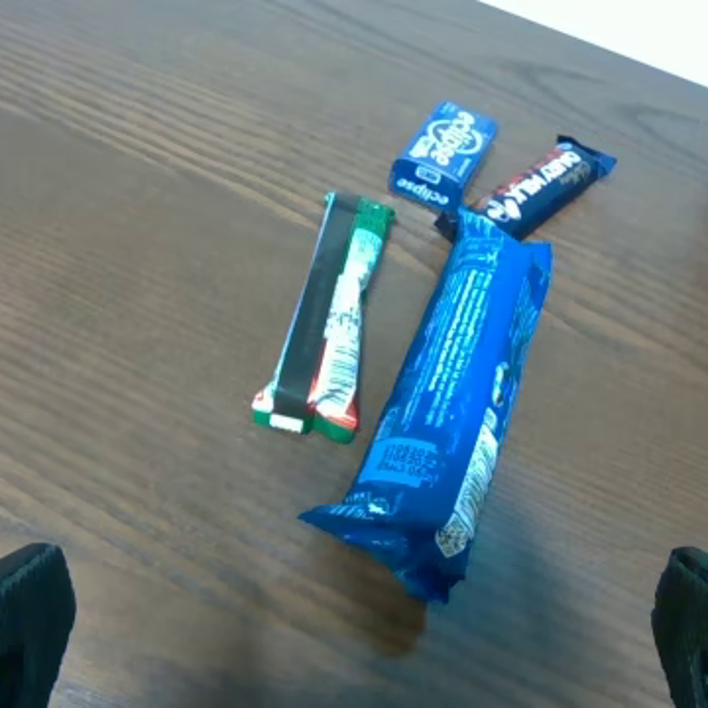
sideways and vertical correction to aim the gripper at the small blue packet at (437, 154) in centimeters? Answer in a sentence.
To line the gripper up with the small blue packet at (437, 154), it should move 4.2 cm right and 1.9 cm up.

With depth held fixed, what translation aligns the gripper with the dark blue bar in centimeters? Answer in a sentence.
To aim the arm at the dark blue bar, jog it 10.0 cm right and 0.1 cm up.

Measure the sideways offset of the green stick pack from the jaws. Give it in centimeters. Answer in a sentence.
Centering the tool tip on the green stick pack calls for a sideways translation of 1.1 cm left.

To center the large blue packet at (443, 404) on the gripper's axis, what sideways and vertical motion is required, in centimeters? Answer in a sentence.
The sideways and vertical offset from the gripper's axis to the large blue packet at (443, 404) is 2.8 cm right and 3.5 cm down.

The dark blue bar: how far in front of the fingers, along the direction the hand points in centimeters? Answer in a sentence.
Measured along the approach axis, the fingertips are short of the dark blue bar by 28.3 cm.

